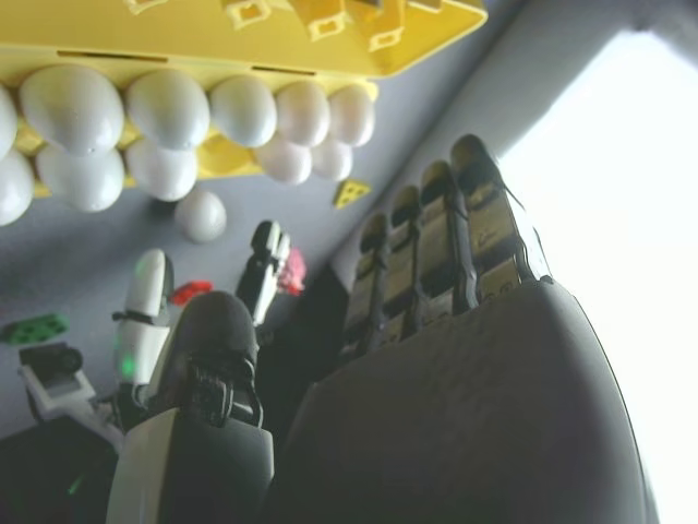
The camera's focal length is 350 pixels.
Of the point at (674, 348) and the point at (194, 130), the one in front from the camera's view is the point at (194, 130).
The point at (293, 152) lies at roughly 251 millimetres from the camera.
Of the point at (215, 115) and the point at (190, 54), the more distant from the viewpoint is the point at (215, 115).
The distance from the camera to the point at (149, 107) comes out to 170 millimetres.
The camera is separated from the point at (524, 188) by 364 millimetres.
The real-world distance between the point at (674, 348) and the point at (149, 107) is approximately 463 millimetres.
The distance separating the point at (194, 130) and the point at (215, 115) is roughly 23 millimetres.
